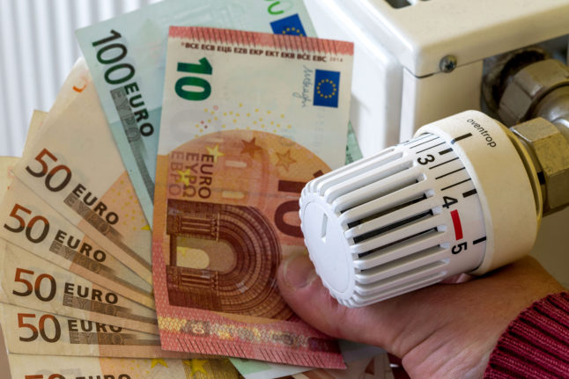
<question>Give me the range from the camera to the thermostatic radiator valve head. In inches, please. Digits only.</question>
<answer>14.0</answer>
<question>How far from the camera would you say the point at (x=48, y=151) is (inches)? Digits only.</question>
<answer>16.6</answer>
<question>Estimate depth: the point at (x=216, y=73). In inches, please. Digits only.</question>
<answer>17.1</answer>
<question>For this image, is the point at (x=457, y=324) less than 8 in away from the camera?</question>
<answer>No</answer>
<question>Can you tell how far the point at (x=496, y=172) is from the camera (inches)? Digits only.</question>
<answer>14.2</answer>
